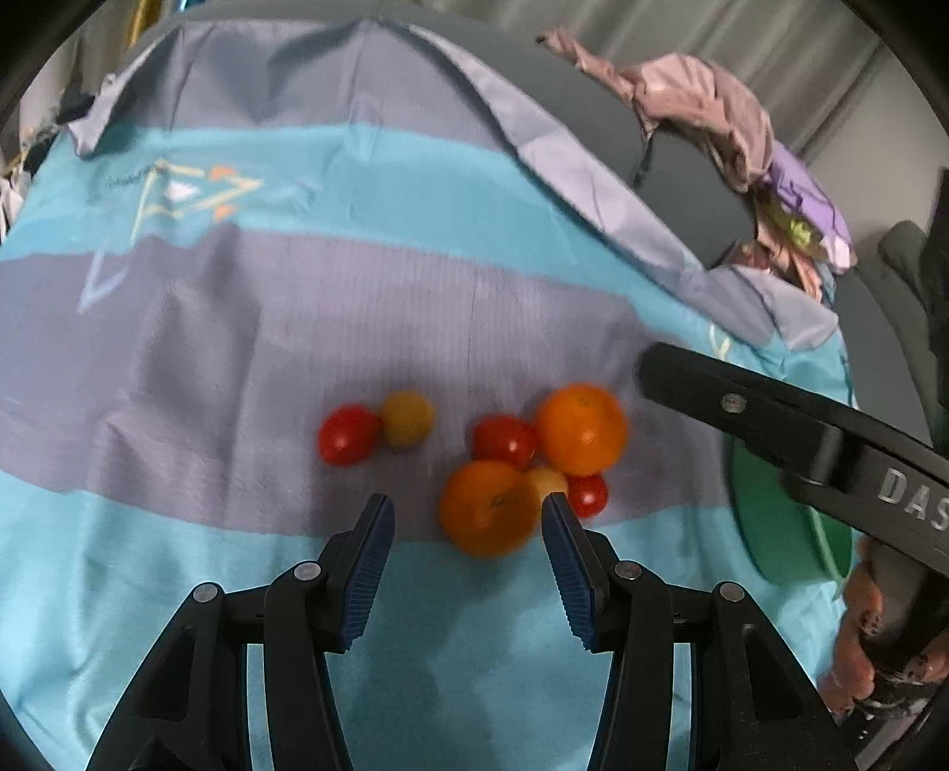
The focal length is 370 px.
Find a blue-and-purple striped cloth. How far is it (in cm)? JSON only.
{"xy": [238, 333], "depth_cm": 15.6}
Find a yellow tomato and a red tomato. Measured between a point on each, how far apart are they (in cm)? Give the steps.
Yellow tomato: pixel (407, 417), depth ~ 16.1 cm
Red tomato: pixel (347, 433), depth ~ 14.6 cm
Gap in the image plane ~ 2.4 cm
Depth gap = 16.1 - 14.6 = 1.5 cm
Straight-line distance = sqrt(gap in the image plane**2 + depth gap**2) = sqrt(2.4**2 + 1.5**2) = 2.8 cm
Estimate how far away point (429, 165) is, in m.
0.320
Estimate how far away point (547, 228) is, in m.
0.341
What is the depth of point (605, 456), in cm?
16.1
